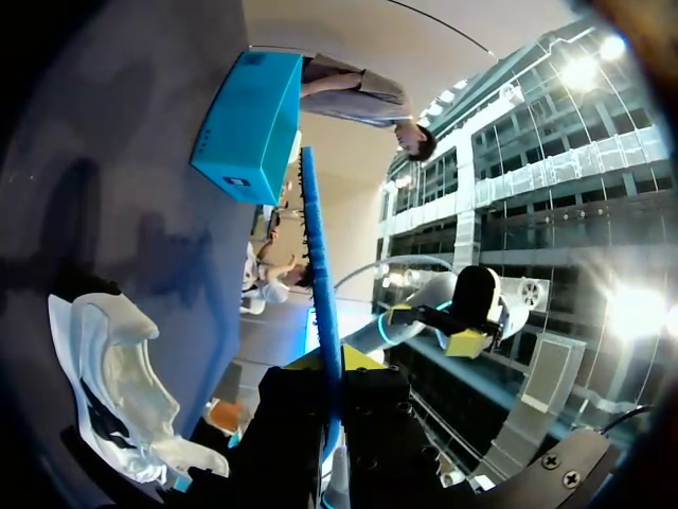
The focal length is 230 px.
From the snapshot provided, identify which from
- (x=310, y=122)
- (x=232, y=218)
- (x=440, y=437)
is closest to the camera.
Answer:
(x=232, y=218)

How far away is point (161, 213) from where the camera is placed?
26.4 centimetres

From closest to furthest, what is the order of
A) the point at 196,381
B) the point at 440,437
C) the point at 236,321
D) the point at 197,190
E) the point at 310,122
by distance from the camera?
the point at 197,190 → the point at 196,381 → the point at 236,321 → the point at 310,122 → the point at 440,437

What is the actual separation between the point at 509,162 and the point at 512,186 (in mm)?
791

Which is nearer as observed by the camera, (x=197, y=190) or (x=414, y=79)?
(x=197, y=190)

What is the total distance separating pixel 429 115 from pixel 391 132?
3964mm

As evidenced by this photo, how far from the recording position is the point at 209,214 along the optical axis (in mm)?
464

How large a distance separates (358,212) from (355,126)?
1.028m

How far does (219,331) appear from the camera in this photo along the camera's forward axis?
0.680 m

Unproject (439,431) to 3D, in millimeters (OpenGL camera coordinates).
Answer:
(2580, -4326, -3995)

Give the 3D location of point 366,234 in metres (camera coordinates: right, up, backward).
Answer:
(0.346, 0.297, -2.653)

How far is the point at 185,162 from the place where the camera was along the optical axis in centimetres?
29.6

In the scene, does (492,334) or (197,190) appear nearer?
(492,334)

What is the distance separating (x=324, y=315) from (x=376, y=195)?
2.840m

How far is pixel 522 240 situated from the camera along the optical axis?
125.58 inches

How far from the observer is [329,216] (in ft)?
8.471

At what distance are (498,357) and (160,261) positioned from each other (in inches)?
199.07

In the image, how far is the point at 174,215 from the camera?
1.006 feet

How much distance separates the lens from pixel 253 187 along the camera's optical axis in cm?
45.5

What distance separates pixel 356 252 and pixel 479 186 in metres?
3.323

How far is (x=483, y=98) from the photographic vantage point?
324.1cm

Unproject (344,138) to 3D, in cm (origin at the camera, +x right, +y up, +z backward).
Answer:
(8.6, 134.6, -223.0)

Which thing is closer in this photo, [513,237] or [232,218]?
[232,218]
